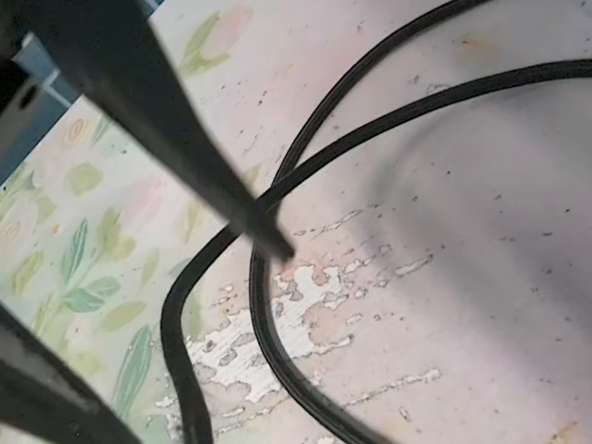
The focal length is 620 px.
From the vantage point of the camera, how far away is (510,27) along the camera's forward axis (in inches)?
11.99

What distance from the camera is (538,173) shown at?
0.263 metres

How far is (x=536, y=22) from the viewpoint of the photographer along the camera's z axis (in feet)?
0.979

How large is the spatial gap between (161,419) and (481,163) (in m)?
0.187

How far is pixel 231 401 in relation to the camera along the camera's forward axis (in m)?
0.287

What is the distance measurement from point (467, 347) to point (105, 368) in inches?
8.02

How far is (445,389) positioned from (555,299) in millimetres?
48

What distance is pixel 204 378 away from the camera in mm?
302

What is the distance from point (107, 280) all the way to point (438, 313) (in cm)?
21.6

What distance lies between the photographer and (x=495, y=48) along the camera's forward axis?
0.304 metres

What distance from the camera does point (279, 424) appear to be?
0.267 metres

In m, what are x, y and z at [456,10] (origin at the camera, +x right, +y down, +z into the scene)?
(0.074, -0.096, 0.327)

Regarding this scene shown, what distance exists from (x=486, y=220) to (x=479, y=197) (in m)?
0.011

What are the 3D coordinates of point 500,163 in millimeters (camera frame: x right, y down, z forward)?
(80, -22, 274)

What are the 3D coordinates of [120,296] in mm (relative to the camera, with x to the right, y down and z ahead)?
(-109, 44, 367)

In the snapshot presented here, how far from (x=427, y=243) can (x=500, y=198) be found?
32mm

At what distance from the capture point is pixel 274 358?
0.926ft

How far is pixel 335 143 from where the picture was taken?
0.322 metres
